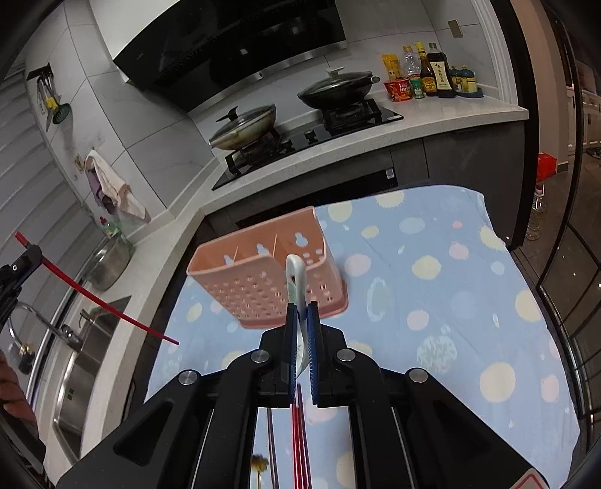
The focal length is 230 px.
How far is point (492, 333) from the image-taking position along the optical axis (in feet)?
0.660

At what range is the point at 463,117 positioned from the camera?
1.668 ft

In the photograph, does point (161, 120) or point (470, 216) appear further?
point (161, 120)

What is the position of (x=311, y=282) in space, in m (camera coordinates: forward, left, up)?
(0.284, -0.012, -0.037)

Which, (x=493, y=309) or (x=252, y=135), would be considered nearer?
(x=493, y=309)

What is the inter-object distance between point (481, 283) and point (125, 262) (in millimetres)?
1061

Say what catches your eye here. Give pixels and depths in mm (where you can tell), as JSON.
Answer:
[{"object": "white spoon", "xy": [294, 277]}, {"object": "blue dotted cloth", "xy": [451, 301], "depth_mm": 259}, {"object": "pink perforated utensil holder", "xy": [263, 278], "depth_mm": 274}]

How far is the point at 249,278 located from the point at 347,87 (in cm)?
74.0

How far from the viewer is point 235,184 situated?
764 millimetres

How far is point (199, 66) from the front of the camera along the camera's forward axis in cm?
72.5

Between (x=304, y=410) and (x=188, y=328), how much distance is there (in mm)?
299

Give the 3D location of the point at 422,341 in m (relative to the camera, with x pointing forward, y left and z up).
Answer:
(0.243, -0.147, -0.108)

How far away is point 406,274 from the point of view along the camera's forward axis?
1.053 feet

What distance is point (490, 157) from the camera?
590 mm

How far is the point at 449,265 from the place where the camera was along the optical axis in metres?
0.297

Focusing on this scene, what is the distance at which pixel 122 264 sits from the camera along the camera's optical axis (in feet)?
2.333

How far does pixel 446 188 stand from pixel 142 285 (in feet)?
2.610

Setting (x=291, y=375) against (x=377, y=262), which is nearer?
(x=291, y=375)
